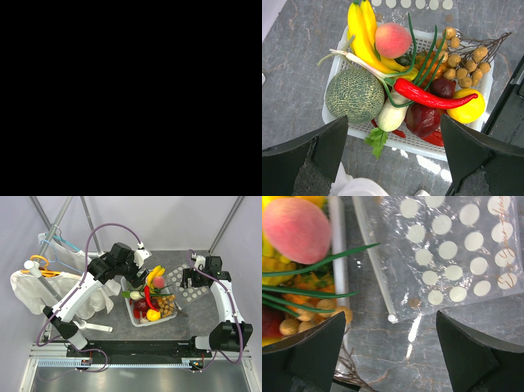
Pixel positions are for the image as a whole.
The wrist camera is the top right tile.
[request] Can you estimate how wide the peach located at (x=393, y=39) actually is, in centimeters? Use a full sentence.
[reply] Side to side, the width of the peach located at (x=393, y=39) is about 7 centimeters.
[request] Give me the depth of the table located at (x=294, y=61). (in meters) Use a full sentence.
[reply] Looking through the camera, the table located at (x=294, y=61) is about 0.49 meters away.
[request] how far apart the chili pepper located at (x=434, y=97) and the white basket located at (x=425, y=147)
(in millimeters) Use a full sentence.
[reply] A string stretched from the chili pepper located at (x=434, y=97) to the white basket located at (x=425, y=147) would measure 133 millimeters.
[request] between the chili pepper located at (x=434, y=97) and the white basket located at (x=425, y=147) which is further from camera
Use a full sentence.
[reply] Comparing how far the chili pepper located at (x=434, y=97) and the white basket located at (x=425, y=147) are from the camera, the farther is the white basket.
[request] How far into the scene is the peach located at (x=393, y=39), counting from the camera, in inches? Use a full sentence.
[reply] Relative to the camera, the peach located at (x=393, y=39) sits at a depth of 12 inches.
